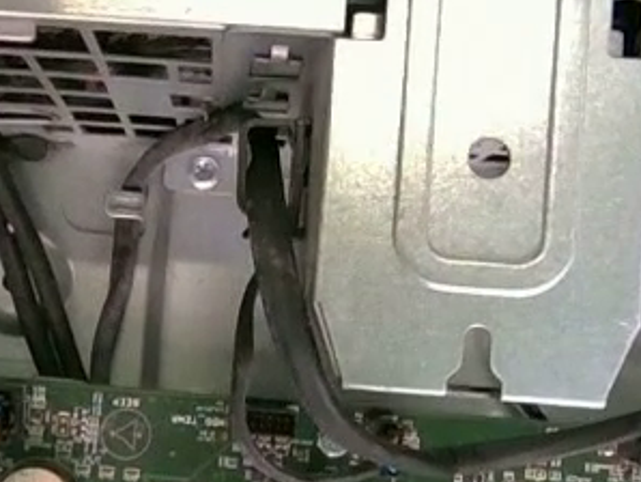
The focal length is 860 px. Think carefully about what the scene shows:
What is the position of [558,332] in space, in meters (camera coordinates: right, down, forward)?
(0.034, 0.014, 0.132)

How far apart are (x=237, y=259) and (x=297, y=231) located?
80 mm

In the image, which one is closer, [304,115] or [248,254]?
[304,115]

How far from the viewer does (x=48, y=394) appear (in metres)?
0.200

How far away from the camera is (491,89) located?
135 millimetres

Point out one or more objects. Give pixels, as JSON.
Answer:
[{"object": "black cables", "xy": [263, 321]}]

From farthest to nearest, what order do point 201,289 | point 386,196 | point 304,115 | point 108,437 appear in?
point 201,289 > point 108,437 > point 304,115 > point 386,196

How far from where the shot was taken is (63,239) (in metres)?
0.221

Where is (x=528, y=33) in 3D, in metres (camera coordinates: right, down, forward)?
(0.030, -0.030, 0.136)

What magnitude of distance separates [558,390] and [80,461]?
119 mm

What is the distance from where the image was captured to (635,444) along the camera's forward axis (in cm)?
21.6

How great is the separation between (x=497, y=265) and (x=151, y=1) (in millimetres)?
66

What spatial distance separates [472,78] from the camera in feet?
0.441

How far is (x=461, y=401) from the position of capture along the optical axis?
0.716 ft

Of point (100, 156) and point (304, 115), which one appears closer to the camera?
point (304, 115)

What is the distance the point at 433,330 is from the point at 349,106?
3.5 cm

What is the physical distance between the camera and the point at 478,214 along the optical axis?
13.2 centimetres

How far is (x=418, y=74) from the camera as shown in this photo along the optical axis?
0.133 m
